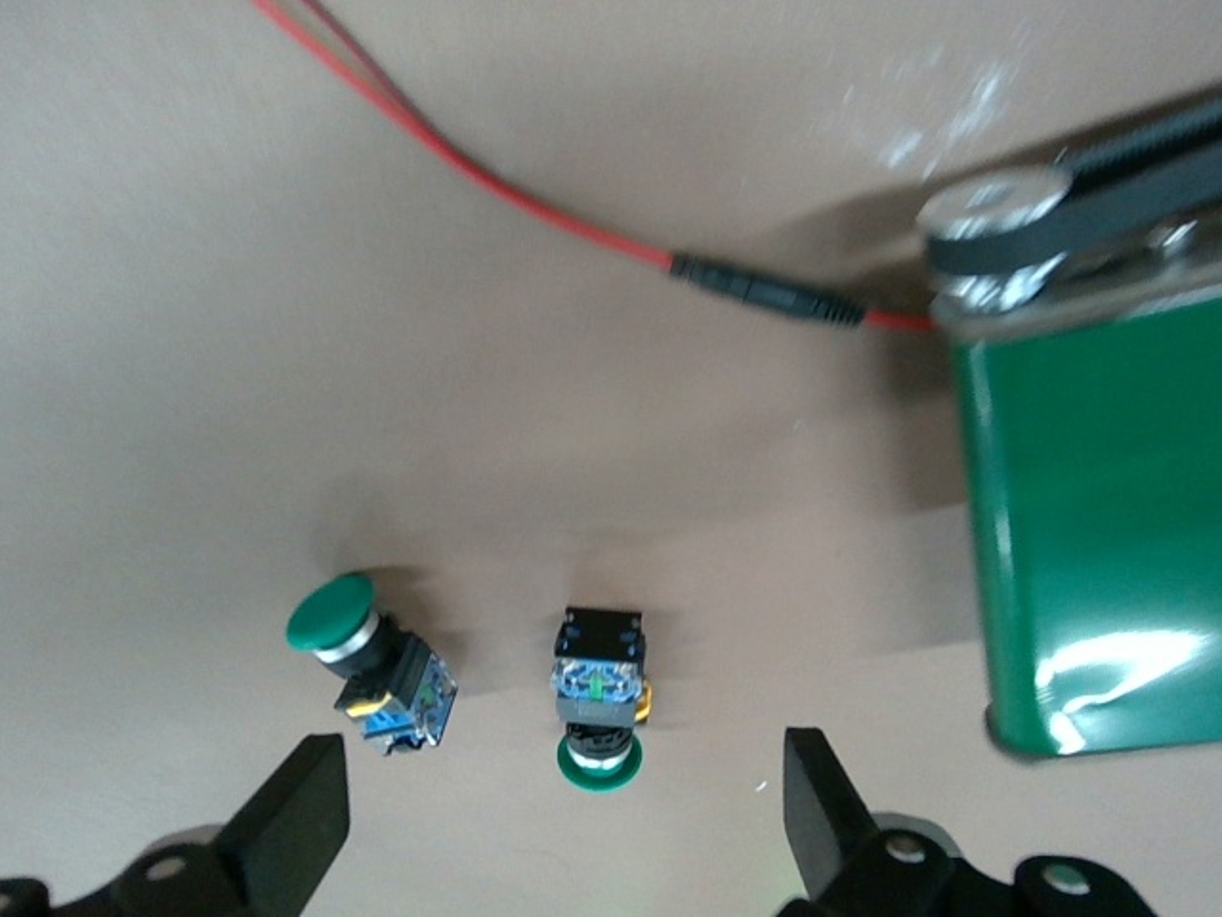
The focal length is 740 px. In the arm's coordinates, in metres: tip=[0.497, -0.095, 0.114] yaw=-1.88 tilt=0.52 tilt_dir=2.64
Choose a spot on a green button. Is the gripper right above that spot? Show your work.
Green button: at (333, 612)
Spot straight below the gripper: (623, 446)
Error right in the image ≈ -0.116 m
Error up in the image ≈ -0.071 m
Image right, in the arm's axes = (cos(yaw), sin(yaw)) = (cos(-1.88), sin(-1.88)) = (-0.304, -0.953)
Image up, in the arm's axes = (-sin(yaw), cos(yaw)) = (0.953, -0.304)
Move = error right × image right + error up × image up = -0.116 × (-0.304, -0.953) + (-0.071) × (0.953, -0.304) = (-0.032, 0.132) m
Goal = tip + move = (0.497, -0.095) + (-0.032, 0.132) = (0.465, 0.037) m
Length of the move = √((-0.032)² + 0.132²) = 0.136 m
Lined up (within 0.02 m)? 0.136 ≥ 0.02, so no
